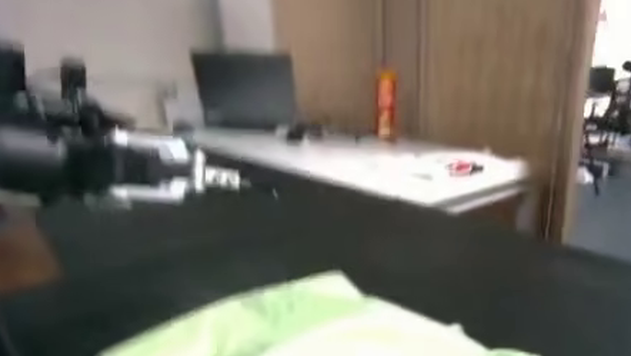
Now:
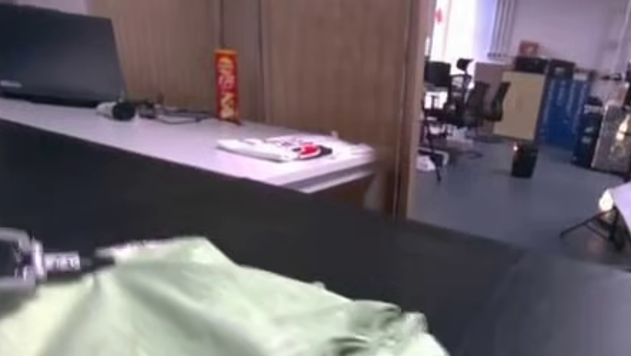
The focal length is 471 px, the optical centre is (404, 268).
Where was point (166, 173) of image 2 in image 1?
[326, 193]
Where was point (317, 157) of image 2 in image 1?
[469, 175]
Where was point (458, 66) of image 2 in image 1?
[625, 69]
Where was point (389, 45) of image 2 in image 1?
[549, 53]
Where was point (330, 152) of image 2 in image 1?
[482, 169]
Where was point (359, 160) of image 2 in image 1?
[511, 176]
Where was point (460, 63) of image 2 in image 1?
[626, 66]
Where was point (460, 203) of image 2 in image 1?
[622, 218]
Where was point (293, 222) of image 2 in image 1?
[441, 245]
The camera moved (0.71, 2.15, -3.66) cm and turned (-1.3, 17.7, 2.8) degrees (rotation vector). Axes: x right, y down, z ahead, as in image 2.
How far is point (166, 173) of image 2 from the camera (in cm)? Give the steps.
Same point in image 1: (326, 193)
Lens distortion: small
Corrected for the turn = (326, 193) rotated by (1.3, -17.7, -2.8) degrees = (158, 181)
Shift in x = 158 - 166 = -8 px, too small to triangulate
Depth by eye ≈ 82.2 cm
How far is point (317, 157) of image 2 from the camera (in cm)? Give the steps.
Same point in image 1: (469, 175)
Lens distortion: small
Corrected for the turn = (469, 175) rotated by (1.3, -17.7, -2.8) degrees = (317, 164)
Shift in y = 164 - 157 = 7 px, too small to triangulate
Depth by eye ≈ 107.9 cm
